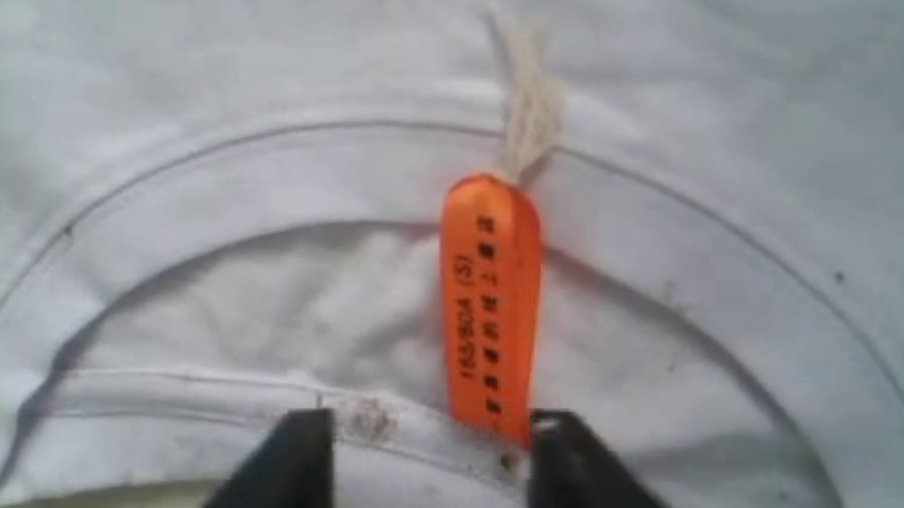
end effector aim correction toward the T-shirt at pixel x=182, y=93	1.9 in to the left, then 1.5 in up
end effector approach offset of the T-shirt at pixel x=182, y=93	2.6 in
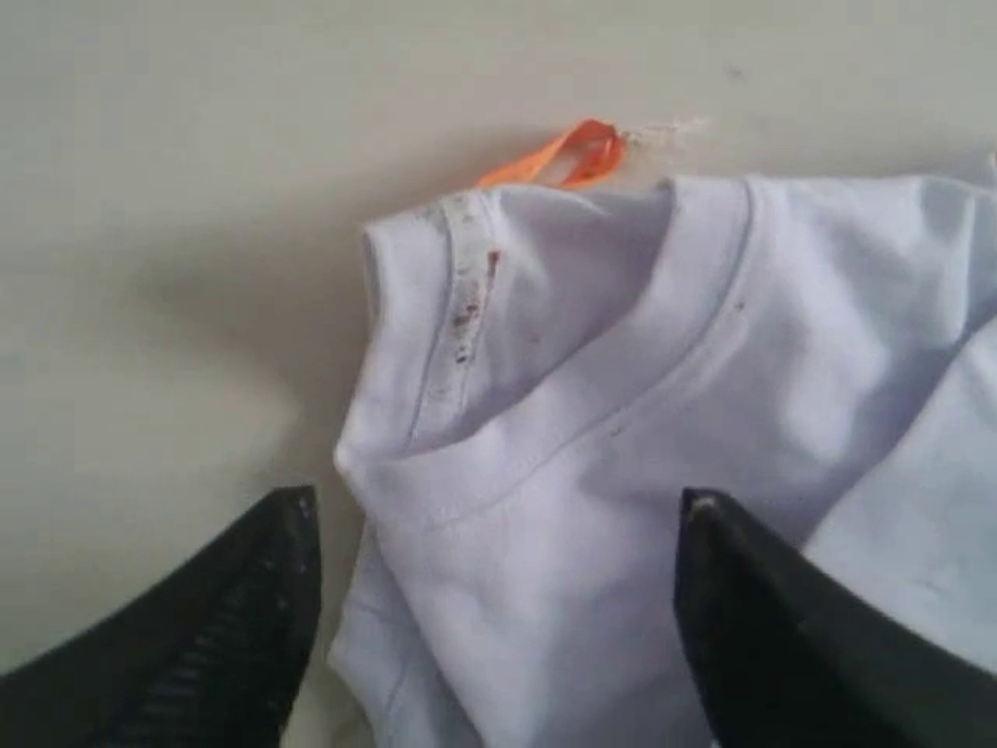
end effector aim correction toward the small orange neck tag at pixel x=600, y=147	1.0 in to the right, then 1.9 in up
end effector approach offset of the small orange neck tag at pixel x=600, y=147	4.4 in
